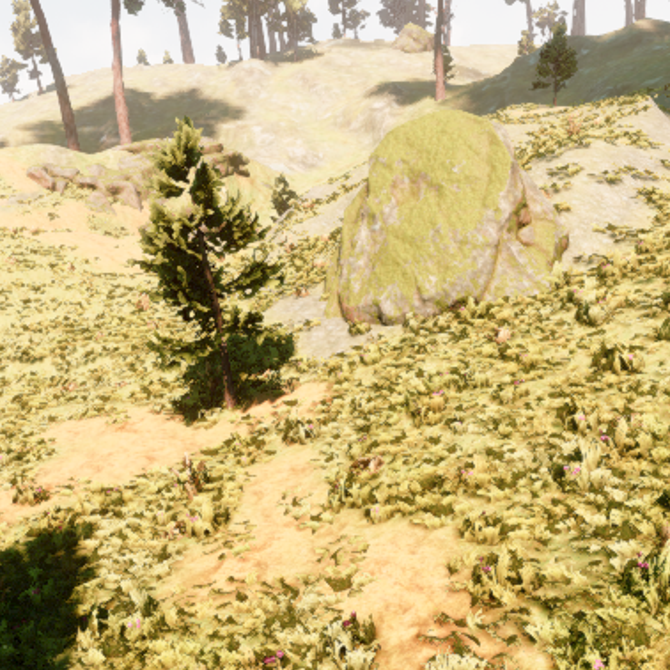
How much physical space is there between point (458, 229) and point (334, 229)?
9403 millimetres

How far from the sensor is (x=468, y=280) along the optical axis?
44.0 ft

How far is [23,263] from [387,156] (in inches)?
532

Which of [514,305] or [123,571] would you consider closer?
[123,571]

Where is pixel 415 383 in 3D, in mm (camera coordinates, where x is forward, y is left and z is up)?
(11141, -1485, -979)

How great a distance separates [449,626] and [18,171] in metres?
36.5

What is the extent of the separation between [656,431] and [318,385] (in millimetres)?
6605

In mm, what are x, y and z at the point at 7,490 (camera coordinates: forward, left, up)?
(9729, 6116, -2904)

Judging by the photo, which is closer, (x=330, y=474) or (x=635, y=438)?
(x=635, y=438)

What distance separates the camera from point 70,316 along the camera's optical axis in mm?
18799

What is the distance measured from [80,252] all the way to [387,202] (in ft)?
42.8

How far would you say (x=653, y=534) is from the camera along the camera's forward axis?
6119mm

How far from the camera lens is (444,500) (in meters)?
7.57

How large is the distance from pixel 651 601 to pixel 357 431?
5740 millimetres

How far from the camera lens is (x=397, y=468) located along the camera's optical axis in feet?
28.5

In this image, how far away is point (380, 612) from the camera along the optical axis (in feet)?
18.9

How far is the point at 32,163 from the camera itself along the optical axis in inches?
1340

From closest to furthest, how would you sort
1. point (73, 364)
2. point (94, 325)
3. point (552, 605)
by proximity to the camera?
point (552, 605)
point (73, 364)
point (94, 325)

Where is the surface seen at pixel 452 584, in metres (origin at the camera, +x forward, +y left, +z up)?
(6.00, -1.21, -2.64)

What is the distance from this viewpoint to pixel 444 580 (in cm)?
609

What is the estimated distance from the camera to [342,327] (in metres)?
14.8

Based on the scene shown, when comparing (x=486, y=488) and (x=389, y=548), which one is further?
(x=486, y=488)

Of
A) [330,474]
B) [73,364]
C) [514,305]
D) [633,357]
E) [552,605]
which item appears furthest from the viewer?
[73,364]
